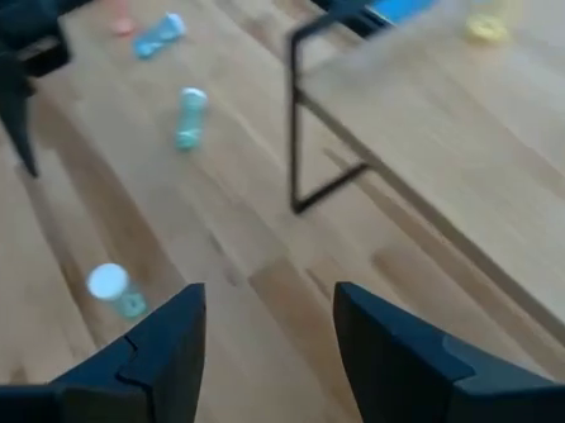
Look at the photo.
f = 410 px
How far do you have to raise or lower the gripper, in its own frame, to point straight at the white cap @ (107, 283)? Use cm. Go 8.2 cm down.
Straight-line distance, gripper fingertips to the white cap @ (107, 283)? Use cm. Around 20.8 cm, I'd say.
